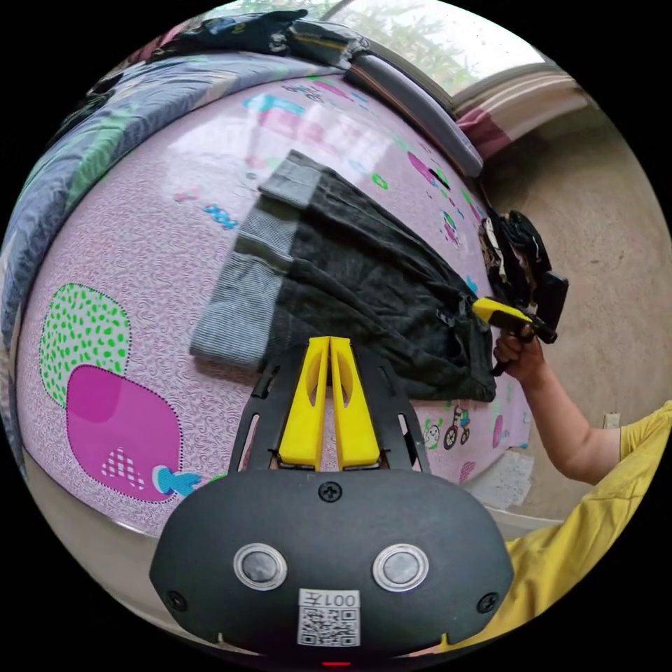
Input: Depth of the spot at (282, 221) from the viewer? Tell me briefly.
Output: About 196 millimetres from the camera.
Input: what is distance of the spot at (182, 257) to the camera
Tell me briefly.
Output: 143 millimetres or so.
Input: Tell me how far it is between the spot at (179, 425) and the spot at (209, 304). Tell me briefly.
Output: My estimate is 109 millimetres.
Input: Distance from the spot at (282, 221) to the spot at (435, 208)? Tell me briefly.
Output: Straight line: 472 millimetres.
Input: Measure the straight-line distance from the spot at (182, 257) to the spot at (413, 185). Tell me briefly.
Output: Best guess: 530 millimetres.
